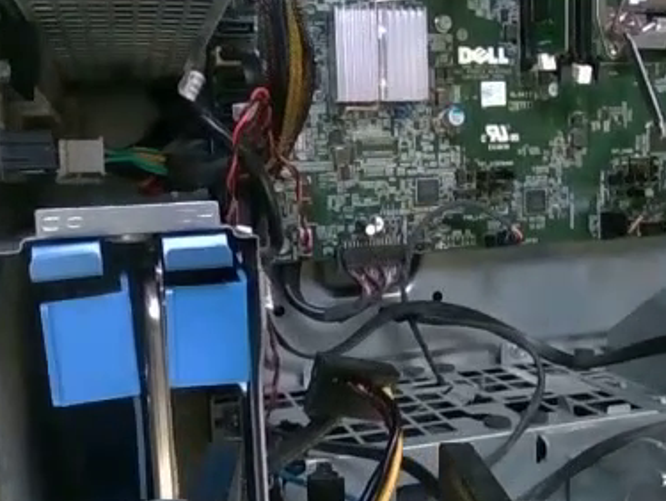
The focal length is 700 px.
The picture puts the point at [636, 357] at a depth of 30.7 cm.
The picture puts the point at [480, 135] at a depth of 34.6 cm.
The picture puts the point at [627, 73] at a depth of 36.7 cm.
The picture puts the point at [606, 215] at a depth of 36.6 cm.
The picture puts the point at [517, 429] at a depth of 27.2 cm.
